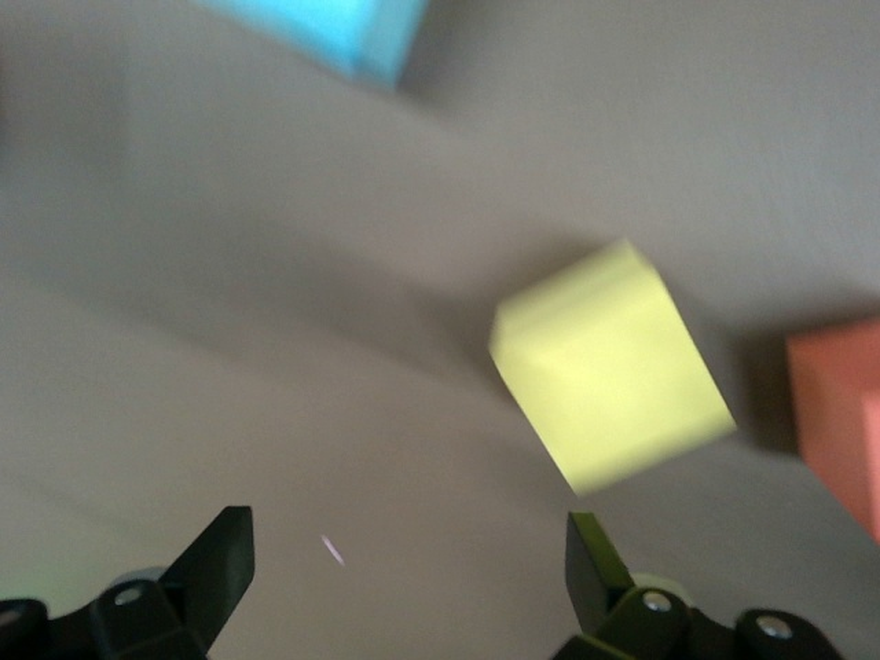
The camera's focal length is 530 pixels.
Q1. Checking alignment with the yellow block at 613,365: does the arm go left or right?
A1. Should be right.

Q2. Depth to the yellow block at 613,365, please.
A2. Depth: 18 cm.

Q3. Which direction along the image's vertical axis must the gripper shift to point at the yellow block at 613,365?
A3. Up from the camera's view.

